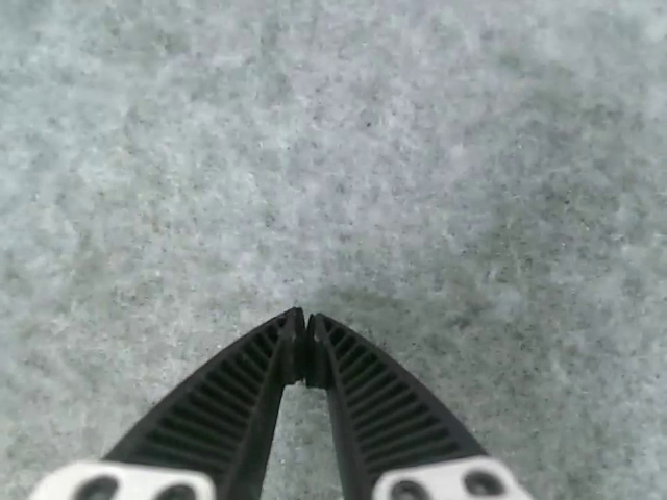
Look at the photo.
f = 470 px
Question: Say the depth of the spot at pixel [359, 138]. (Unit: inches) Leave out the unit.
Answer: 5.7

Question: Is the spot at pixel [549, 61] nearer than 15 in to the camera or not? Write 1 for yes and 0 for no.
Answer: 1

Question: Could you work out the distance between the spot at pixel [359, 138] and the spot at pixel [74, 391], in inches? Leave out the unit.
Answer: 4.3

Question: Quick check: how far is the spot at pixel [616, 159] from the spot at pixel [549, 61], in inches? Leave out the unit.
Answer: 1.5

Question: Report the depth value at the spot at pixel [331, 269]. (Unit: inches) Leave out the unit.
Answer: 5.5

Question: I want to know how far the spot at pixel [428, 146] is from the camera. (Unit: inches) Leave out the unit.
Answer: 5.7

Question: How far back from the lens is the spot at pixel [74, 391], in inches? Leave out the unit.
Answer: 5.2

